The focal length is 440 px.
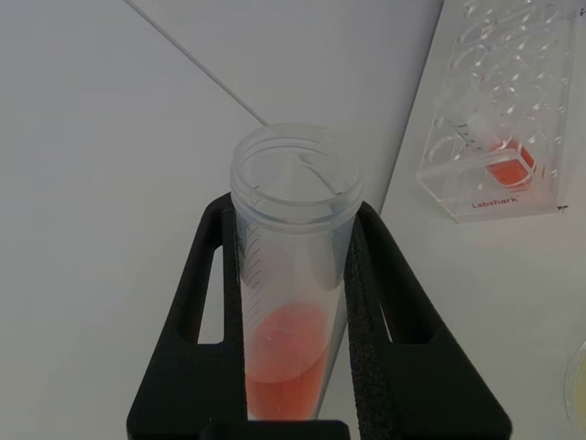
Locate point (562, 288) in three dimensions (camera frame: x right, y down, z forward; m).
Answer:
(0.189, 0.048, 0.327)

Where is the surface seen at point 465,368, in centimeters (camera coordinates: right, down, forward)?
(2.8, 2.4, 7.4)

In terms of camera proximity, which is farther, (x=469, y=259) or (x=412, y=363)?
(x=469, y=259)

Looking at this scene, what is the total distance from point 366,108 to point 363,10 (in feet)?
0.393

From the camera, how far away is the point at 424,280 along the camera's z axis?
0.408 m

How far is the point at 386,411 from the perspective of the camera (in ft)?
0.231

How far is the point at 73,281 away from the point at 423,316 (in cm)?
27.4

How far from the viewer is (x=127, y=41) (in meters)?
0.341

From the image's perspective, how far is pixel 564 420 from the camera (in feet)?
0.951

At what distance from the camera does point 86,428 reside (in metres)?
0.284

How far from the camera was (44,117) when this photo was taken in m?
0.296

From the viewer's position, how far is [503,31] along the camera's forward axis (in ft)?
1.371

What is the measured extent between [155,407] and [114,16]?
0.352m

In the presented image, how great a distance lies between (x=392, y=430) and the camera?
6.7cm

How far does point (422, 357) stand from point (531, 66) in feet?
1.289

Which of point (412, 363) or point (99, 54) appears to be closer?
point (412, 363)

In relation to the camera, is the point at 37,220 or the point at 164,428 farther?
the point at 37,220
